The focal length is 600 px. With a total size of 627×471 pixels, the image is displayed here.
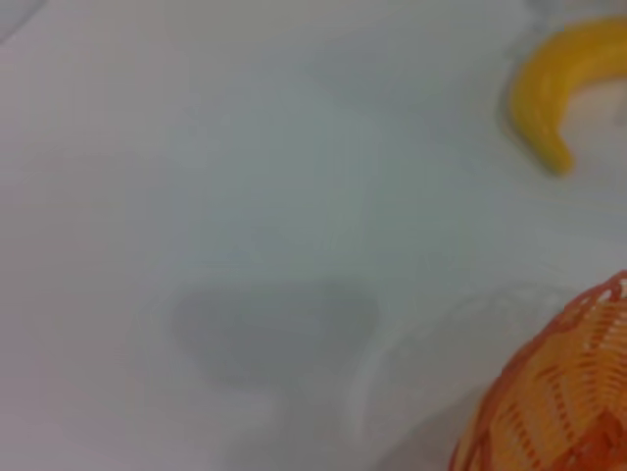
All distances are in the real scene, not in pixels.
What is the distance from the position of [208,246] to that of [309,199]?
70 millimetres

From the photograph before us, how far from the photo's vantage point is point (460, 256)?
0.352 meters

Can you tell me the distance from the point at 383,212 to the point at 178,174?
13.4 cm

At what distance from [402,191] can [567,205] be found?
0.102 m

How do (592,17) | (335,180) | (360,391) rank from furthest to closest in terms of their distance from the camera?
(592,17) → (335,180) → (360,391)

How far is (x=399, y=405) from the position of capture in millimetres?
302

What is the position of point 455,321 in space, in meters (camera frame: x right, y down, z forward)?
(0.081, 0.045, 0.328)

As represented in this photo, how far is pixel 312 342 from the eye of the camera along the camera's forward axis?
32.0cm

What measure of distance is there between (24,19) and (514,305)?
1.362 ft

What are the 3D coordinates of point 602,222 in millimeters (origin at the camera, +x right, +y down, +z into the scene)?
(180, -10, 367)

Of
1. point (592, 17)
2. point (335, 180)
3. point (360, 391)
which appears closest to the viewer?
point (360, 391)

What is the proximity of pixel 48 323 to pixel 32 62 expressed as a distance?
0.221 metres

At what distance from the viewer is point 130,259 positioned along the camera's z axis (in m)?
0.349

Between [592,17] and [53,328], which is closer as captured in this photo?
[53,328]

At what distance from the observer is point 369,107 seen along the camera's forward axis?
1.385ft

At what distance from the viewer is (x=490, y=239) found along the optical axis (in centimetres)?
35.9

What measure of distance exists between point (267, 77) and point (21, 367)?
0.255m

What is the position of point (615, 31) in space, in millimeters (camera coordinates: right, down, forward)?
(216, -145, 422)

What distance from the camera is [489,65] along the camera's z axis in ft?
1.471

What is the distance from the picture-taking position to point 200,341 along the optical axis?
0.320m

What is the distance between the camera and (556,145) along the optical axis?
0.384 meters

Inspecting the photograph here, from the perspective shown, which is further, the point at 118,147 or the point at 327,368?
the point at 118,147

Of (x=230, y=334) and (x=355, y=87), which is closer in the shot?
(x=230, y=334)
